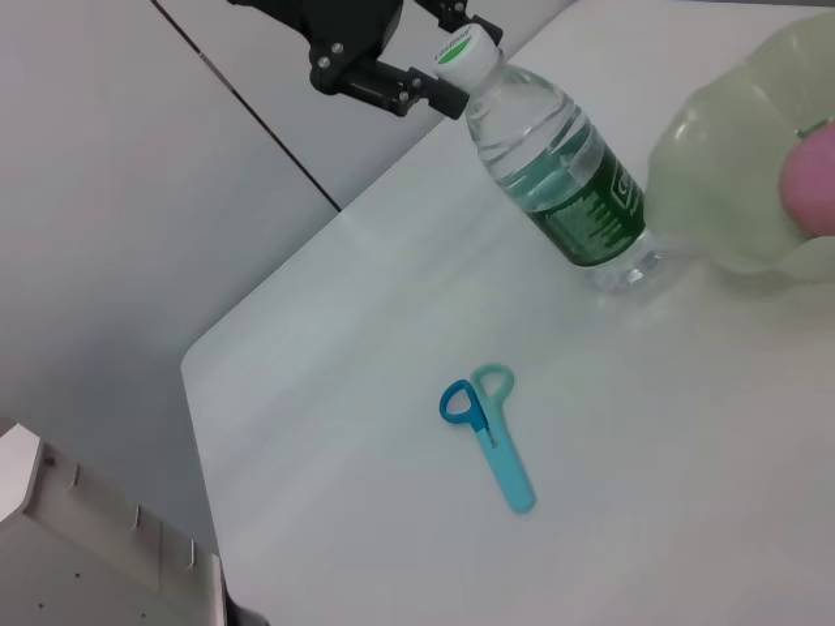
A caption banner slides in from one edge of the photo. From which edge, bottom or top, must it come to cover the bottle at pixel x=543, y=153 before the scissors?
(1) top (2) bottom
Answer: (1) top
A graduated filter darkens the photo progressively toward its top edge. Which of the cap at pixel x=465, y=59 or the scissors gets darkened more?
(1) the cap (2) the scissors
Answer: (1) the cap
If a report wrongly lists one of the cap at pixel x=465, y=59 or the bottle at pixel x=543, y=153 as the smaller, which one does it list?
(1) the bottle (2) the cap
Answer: (1) the bottle
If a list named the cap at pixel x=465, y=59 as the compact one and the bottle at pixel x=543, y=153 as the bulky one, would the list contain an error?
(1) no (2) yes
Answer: (1) no
